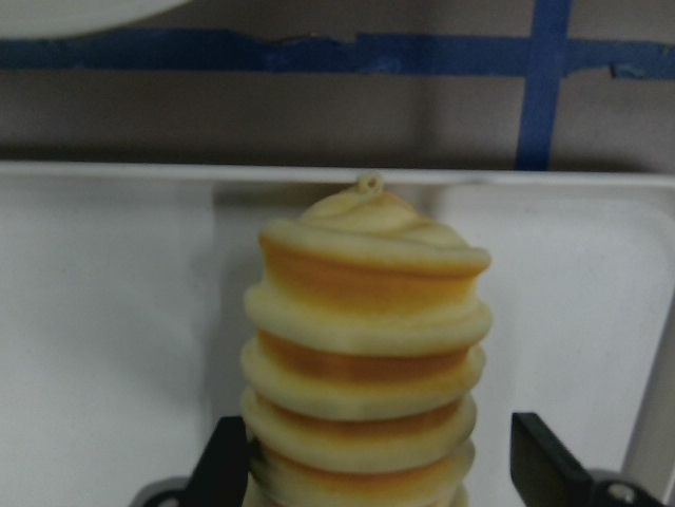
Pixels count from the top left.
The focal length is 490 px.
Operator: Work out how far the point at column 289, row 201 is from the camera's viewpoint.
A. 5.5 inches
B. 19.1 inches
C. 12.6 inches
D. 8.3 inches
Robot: A
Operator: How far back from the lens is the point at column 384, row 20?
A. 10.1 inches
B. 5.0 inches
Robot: B
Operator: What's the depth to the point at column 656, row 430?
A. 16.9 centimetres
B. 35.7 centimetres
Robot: A
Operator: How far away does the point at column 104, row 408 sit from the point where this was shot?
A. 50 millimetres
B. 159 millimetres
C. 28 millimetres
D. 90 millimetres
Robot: B
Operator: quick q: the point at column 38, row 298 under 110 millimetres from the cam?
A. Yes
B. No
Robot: B
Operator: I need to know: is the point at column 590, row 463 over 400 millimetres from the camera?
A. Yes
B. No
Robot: B
